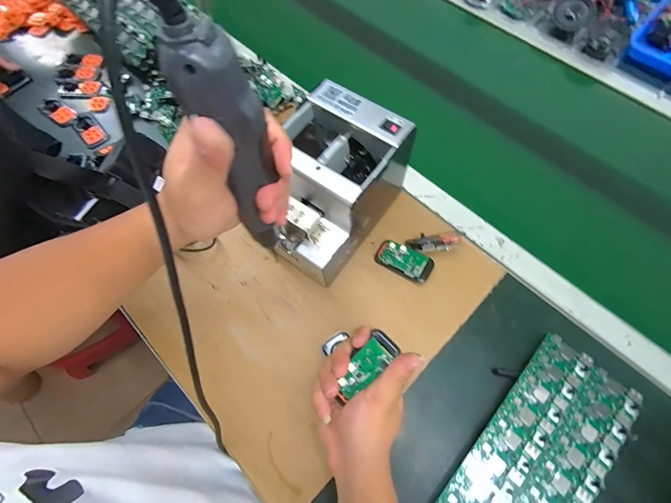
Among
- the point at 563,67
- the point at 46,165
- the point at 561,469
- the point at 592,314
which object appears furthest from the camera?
the point at 563,67

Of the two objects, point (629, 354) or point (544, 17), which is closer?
point (629, 354)

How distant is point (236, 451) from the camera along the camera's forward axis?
1.178 feet

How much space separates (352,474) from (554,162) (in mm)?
671

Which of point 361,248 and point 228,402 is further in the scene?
point 361,248

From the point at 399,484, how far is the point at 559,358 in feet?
0.768

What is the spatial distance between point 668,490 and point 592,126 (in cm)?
59.3

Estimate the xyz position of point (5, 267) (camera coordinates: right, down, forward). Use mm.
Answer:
(-277, 14, 275)

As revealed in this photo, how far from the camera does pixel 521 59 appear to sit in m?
0.658

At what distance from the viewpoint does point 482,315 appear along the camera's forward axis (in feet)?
1.344

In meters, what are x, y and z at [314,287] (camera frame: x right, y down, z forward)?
(-0.027, 0.047, 0.428)

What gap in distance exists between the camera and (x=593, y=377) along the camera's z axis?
0.367 m

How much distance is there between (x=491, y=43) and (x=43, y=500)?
0.944 meters

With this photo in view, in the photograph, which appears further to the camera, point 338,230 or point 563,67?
point 563,67

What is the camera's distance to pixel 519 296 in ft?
1.401

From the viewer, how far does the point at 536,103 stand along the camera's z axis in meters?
0.663

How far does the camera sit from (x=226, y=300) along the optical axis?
419mm

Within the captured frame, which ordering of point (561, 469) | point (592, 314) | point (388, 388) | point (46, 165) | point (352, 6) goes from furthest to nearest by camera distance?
point (352, 6), point (592, 314), point (46, 165), point (561, 469), point (388, 388)

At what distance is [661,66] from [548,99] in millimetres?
179

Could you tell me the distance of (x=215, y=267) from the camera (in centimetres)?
43.9

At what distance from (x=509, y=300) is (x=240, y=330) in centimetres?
35.1

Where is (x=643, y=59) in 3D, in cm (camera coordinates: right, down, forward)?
(57.5, -36.0, 58.4)

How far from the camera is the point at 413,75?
71.4 centimetres
